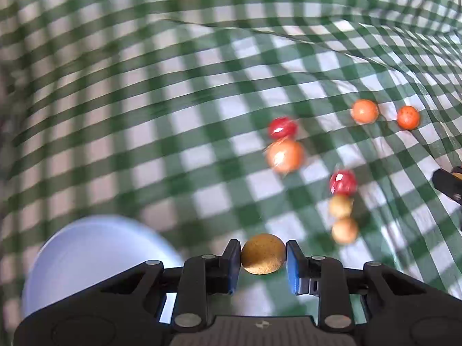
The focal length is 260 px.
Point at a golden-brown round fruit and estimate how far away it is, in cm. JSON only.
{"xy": [345, 228], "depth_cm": 24.9}
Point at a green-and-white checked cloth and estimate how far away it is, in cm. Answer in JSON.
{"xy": [150, 73], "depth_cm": 32.9}
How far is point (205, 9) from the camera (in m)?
0.363
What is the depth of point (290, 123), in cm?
29.5
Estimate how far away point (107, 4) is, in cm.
28.6
